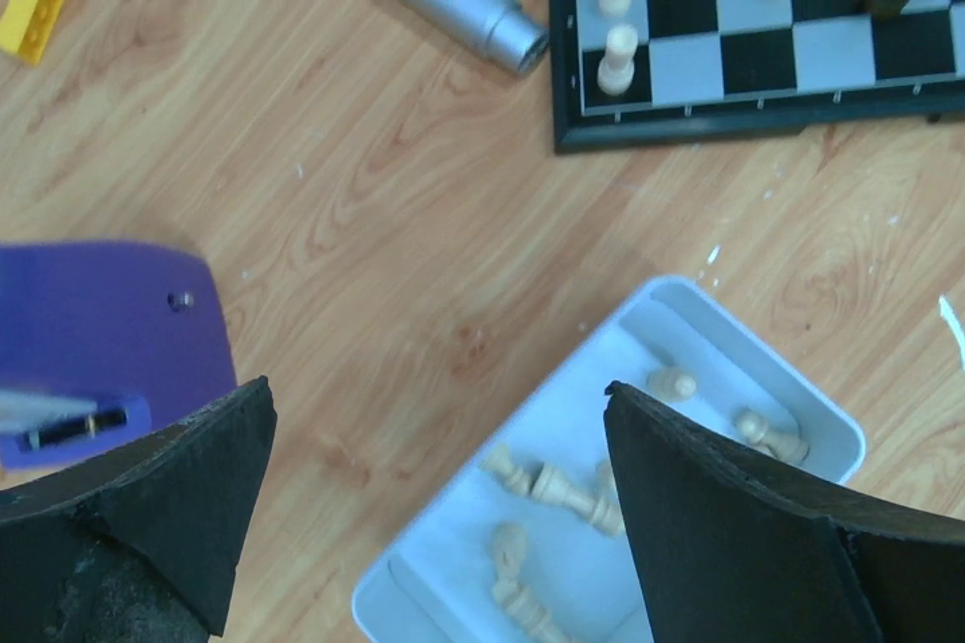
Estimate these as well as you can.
Tell me whether the jaws would still fall short of the chessboard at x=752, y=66 once pushed 0.4 m along their axis.
No
Tell me whether the jaws would still fall short of the silver microphone once pushed 0.12 m along their axis.
Yes
How far to the left or right of where the gripper is pointing is the chessboard?
It comes to 0.143 m right.
how far r the fingers from the white tray at x=420, y=602
0.178 m.
